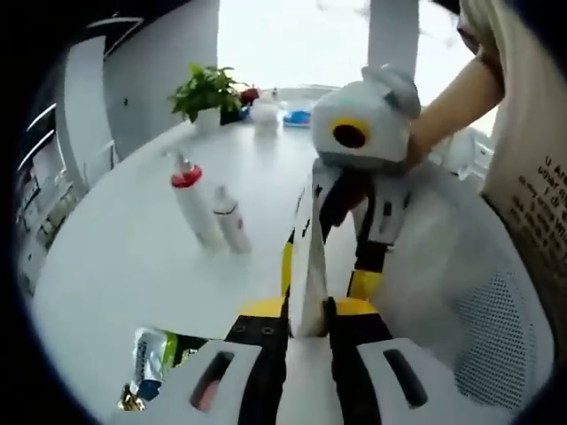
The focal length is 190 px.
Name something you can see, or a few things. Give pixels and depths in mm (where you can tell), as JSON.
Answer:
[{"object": "pump bottle", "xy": [190, 199], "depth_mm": 207}, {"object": "smaller white bottle", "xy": [230, 220], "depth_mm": 225}, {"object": "white bench", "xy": [115, 266]}]

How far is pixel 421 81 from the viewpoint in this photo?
1.468 metres

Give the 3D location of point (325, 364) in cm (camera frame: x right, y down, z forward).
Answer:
(2.7, 16.4, 16.1)

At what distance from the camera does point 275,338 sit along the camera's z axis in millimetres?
69

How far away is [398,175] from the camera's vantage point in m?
0.138

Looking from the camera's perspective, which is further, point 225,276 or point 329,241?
point 329,241

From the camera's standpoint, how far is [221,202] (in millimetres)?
208

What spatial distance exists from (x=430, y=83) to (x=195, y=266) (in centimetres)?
274.7

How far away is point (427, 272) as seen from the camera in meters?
0.240

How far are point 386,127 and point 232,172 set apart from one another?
1.466 feet

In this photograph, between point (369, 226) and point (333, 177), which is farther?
point (333, 177)

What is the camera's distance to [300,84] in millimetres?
1769

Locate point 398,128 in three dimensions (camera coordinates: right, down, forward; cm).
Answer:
(6.4, -5.9, 10.3)

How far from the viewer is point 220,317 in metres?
0.199

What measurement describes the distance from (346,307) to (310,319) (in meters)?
0.022

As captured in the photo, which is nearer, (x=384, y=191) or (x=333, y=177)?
(x=384, y=191)

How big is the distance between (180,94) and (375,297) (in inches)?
42.15

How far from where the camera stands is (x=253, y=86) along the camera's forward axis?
1.228 metres
